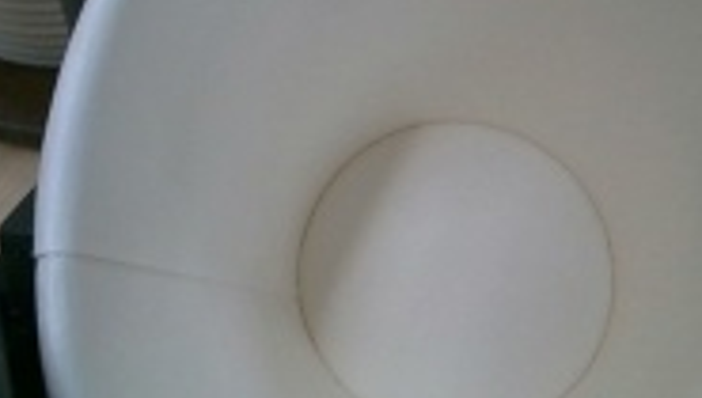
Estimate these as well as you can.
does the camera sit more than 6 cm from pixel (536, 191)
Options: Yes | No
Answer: Yes
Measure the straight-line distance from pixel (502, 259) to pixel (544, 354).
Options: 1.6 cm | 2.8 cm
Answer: 1.6 cm
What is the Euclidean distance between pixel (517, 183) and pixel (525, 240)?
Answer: 1.0 cm
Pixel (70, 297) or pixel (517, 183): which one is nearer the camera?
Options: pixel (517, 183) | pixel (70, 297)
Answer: pixel (70, 297)
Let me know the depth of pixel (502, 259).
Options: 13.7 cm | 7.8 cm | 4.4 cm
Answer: 13.7 cm
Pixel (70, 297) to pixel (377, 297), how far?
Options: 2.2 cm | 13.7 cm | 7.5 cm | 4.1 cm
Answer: 7.5 cm
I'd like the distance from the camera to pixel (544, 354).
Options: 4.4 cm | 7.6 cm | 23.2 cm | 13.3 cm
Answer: 13.3 cm
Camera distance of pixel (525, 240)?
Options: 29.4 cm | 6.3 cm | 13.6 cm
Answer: 13.6 cm
